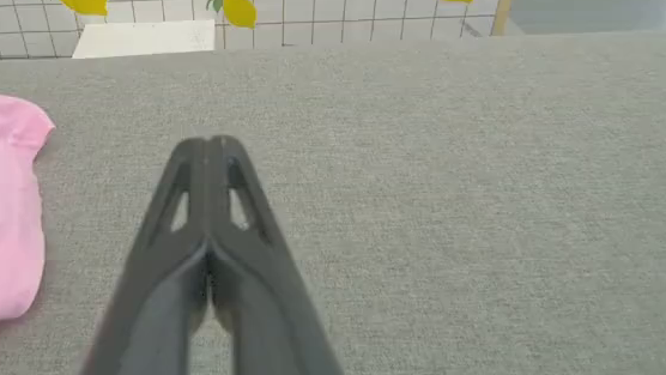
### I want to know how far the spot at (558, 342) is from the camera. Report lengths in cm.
26.6 cm

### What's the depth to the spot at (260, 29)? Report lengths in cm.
94.0 cm

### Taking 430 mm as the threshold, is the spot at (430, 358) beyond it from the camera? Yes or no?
No

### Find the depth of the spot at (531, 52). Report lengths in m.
0.456 m

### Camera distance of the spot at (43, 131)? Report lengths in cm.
30.6 cm

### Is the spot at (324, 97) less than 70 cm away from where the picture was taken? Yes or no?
Yes

